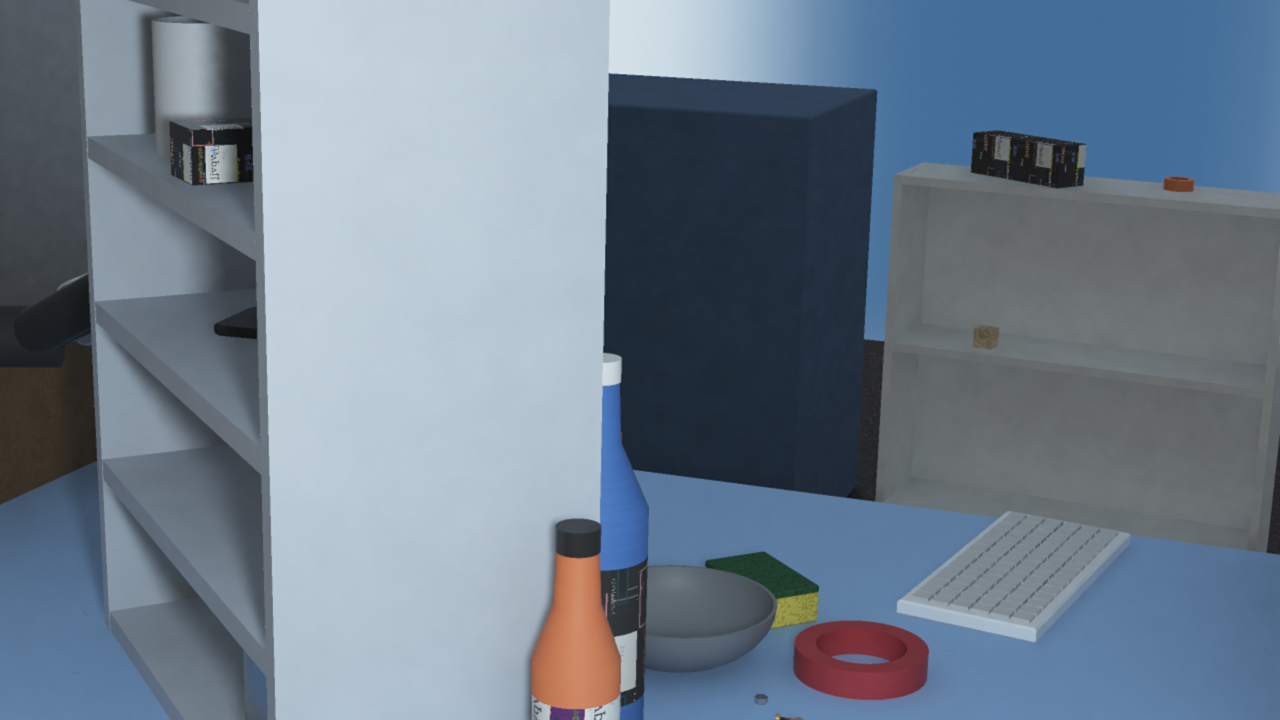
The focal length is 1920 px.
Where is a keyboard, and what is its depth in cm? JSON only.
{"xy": [1015, 576], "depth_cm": 179.2}
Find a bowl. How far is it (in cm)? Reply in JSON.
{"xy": [703, 614], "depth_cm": 168.8}
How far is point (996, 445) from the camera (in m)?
3.564
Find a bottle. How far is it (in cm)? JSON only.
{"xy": [576, 636], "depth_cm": 125.0}
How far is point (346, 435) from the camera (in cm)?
120.4
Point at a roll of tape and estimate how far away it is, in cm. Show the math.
Position in the image: (858, 675)
Edge pixels: (794, 656), (927, 664)
Size in the image = sqrt((927 - 794)**2 + (664 - 656)**2) = 133 px
Actual size ~ 10.8 cm
Distance from the camera = focal length * actual size / size in the image = 1920 * 10.8 / 133 = 155.9 cm
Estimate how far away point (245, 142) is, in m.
1.341
